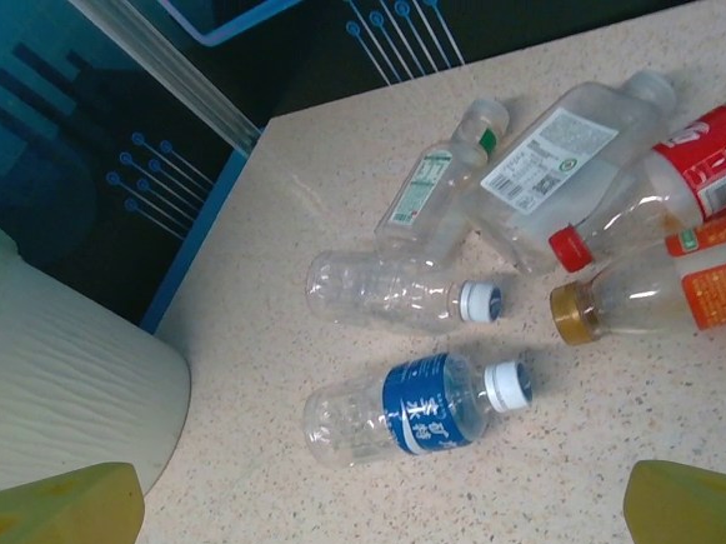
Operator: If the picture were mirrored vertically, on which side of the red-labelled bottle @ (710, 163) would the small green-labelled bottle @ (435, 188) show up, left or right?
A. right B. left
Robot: B
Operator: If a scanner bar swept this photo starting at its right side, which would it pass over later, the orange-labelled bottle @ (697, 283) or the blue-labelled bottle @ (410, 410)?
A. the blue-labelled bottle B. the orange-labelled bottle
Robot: A
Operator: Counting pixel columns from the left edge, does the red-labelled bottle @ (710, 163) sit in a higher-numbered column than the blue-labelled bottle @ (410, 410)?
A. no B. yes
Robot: B
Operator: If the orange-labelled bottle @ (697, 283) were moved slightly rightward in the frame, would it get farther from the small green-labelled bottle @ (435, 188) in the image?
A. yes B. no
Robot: A
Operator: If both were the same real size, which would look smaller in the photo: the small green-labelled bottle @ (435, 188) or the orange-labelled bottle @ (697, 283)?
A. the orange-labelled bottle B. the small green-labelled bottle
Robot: B
